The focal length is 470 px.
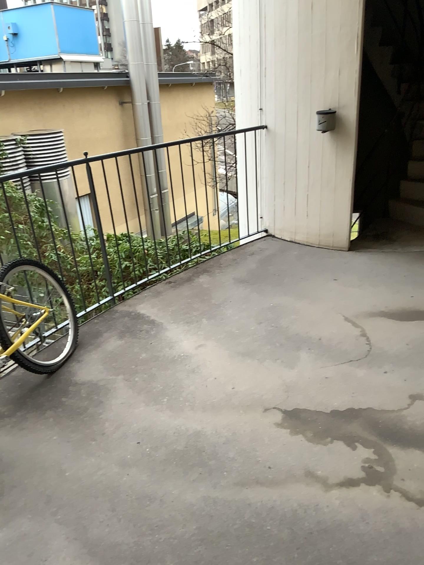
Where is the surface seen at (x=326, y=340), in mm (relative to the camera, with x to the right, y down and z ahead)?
(673, 370, 2740)

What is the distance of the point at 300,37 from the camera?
12.1ft

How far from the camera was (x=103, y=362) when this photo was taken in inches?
103

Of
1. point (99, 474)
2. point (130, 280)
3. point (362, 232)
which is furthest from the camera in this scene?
point (362, 232)

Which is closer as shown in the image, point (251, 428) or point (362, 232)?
point (251, 428)

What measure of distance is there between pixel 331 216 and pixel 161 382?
2.35 meters

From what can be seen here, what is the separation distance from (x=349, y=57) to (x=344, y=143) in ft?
2.09

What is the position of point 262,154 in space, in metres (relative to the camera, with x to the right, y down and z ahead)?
(0.50, -1.18, 4.55)

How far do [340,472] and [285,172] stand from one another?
2.92 metres

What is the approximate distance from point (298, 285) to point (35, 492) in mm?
2273

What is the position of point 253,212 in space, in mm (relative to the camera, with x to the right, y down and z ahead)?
(436, -656, 4793)

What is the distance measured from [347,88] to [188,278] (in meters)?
1.93

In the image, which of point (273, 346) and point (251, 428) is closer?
point (251, 428)

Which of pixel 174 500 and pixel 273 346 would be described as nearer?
pixel 174 500

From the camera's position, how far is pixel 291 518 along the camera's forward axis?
63.9 inches

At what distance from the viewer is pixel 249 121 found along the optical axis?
14.4 ft

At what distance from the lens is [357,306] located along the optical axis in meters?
3.10

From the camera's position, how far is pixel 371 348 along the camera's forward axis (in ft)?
8.61

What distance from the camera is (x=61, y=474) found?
73.0 inches

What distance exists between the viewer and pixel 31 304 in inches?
106

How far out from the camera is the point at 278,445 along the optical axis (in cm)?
195

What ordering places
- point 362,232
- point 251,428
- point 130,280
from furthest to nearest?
point 362,232 → point 130,280 → point 251,428

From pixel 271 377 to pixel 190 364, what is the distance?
17.8 inches
